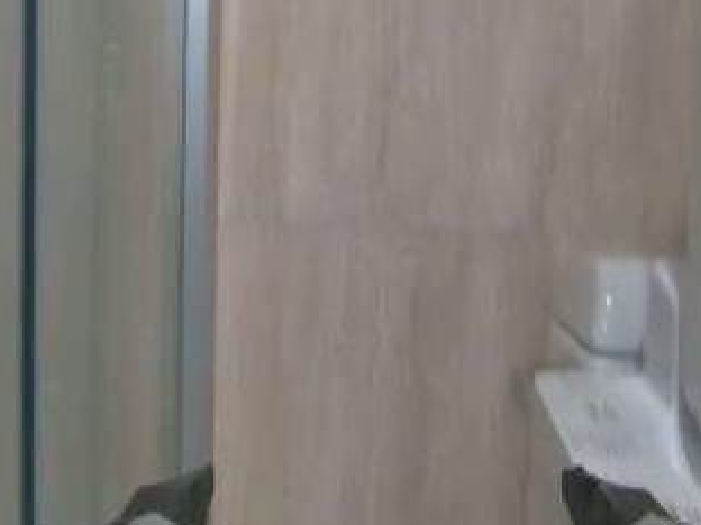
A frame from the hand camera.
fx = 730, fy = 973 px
which farther point (43, 337) or point (580, 160) ... point (580, 160)
range to point (257, 10) ... 826 millimetres
measured depth of point (371, 10) ... 824 millimetres
point (356, 479) distance from viewpoint ... 835 millimetres
real distance point (1, 205) to point (371, 10) ... 483 millimetres
further back: point (610, 200) or point (1, 205) ... point (610, 200)
